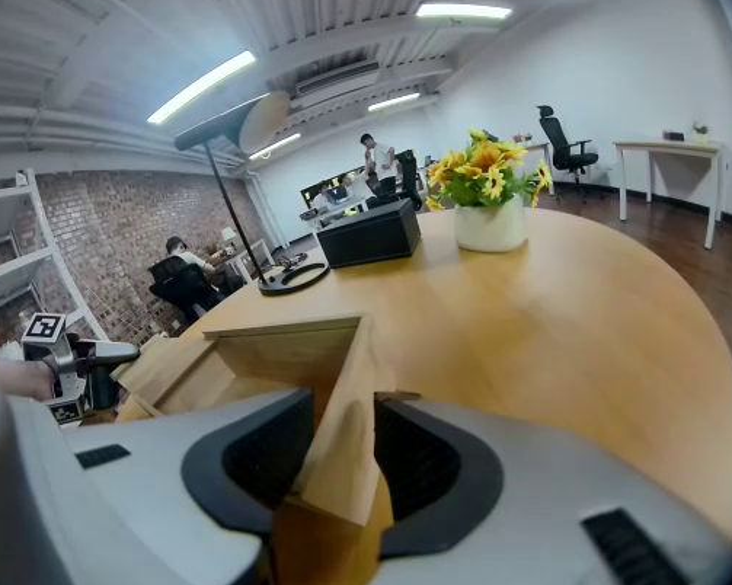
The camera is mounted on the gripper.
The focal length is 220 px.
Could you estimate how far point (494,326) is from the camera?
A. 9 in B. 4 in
A

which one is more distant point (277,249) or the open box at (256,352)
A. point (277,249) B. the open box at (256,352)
A

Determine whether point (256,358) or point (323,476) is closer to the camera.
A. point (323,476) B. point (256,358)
A

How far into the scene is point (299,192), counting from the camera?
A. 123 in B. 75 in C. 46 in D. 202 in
D

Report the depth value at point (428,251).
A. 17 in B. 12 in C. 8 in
A

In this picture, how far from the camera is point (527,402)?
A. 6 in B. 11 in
A

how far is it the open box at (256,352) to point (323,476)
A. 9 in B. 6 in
B

